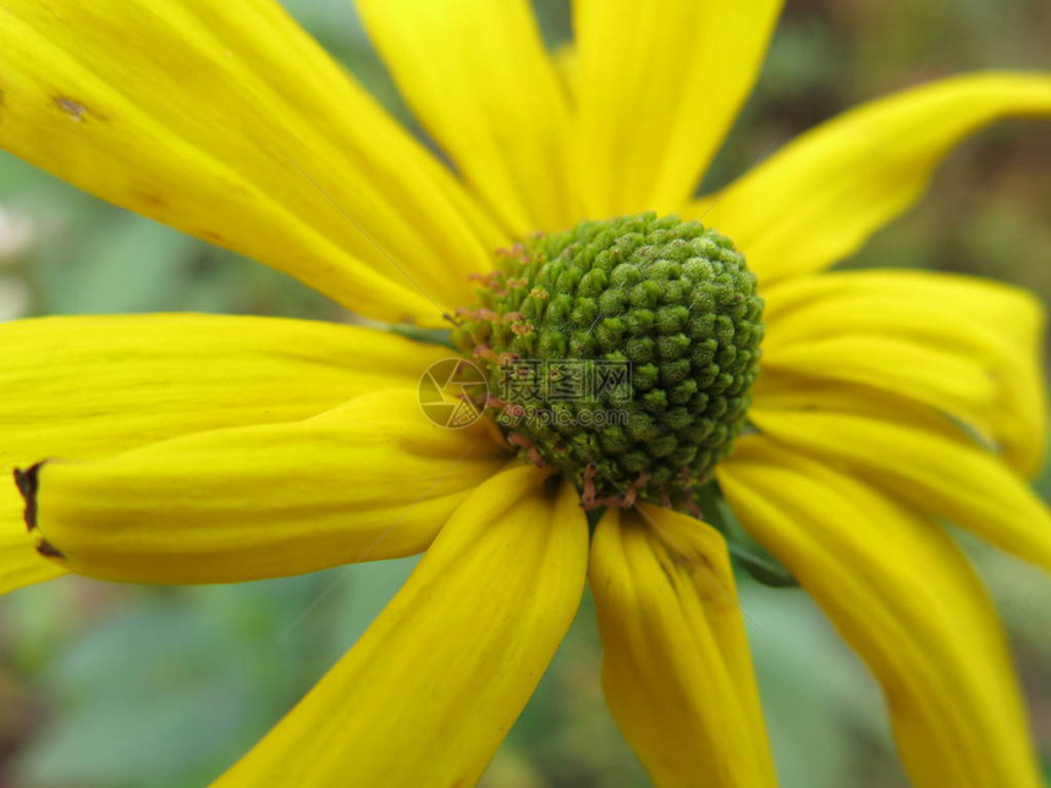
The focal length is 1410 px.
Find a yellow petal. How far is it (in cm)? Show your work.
Pixel: (265, 495)
Edge pixels: (34, 532), (504, 458)
Apparent span = √((504 - 34)² + (532 - 458)²) = 476 px
Physical span ≈ 2.5 cm
Depth = focal length × physical span / apparent span = 1410 × 2.5 / 476 = 7.4 cm
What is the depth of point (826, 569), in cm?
9.3
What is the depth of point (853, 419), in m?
0.099
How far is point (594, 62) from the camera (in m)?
0.099
